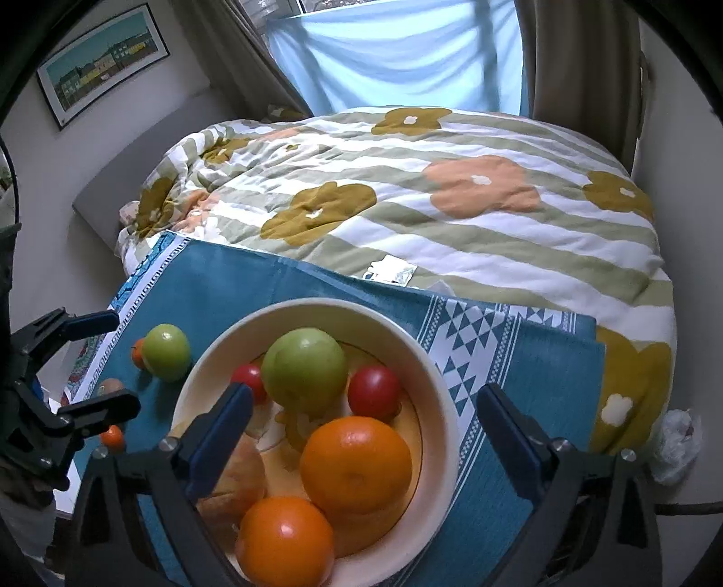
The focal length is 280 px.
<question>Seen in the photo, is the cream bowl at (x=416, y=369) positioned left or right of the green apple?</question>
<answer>right</answer>
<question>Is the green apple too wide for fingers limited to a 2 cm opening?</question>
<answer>yes</answer>
